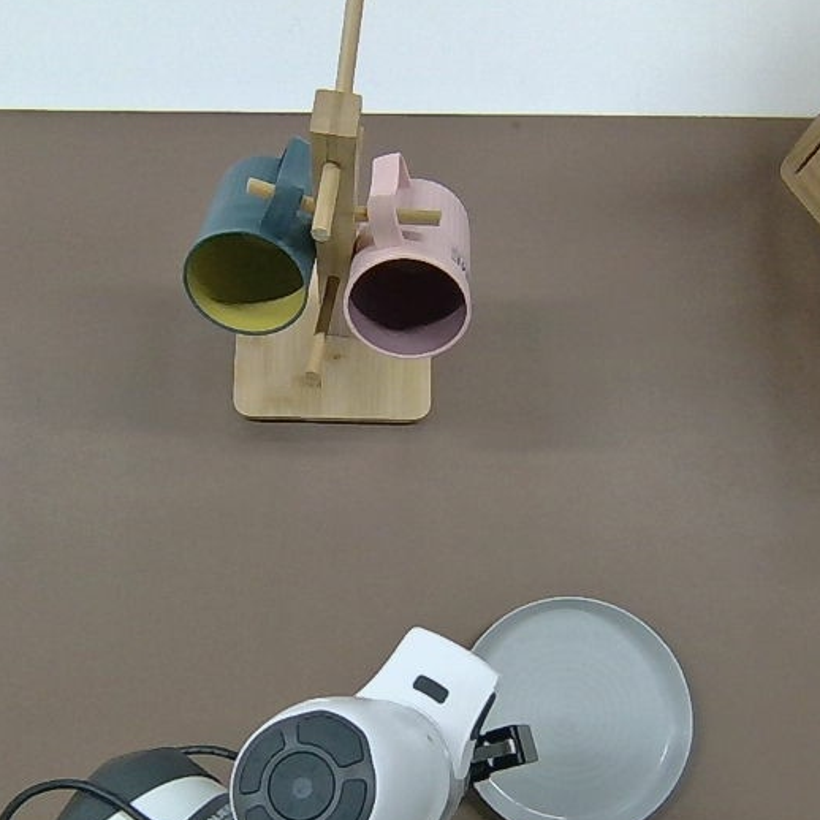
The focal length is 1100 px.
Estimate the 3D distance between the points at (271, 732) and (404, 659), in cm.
15.3
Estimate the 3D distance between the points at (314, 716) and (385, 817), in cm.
5.8
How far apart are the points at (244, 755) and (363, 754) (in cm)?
5.7
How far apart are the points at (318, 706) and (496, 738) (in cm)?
24.9
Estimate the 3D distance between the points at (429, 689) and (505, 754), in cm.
11.5
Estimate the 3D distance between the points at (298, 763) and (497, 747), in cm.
25.3
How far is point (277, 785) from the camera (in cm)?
50.8
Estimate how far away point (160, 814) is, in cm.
56.5
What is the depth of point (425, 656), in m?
0.656
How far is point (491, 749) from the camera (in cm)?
73.2
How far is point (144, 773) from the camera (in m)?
0.581
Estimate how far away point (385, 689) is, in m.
0.651
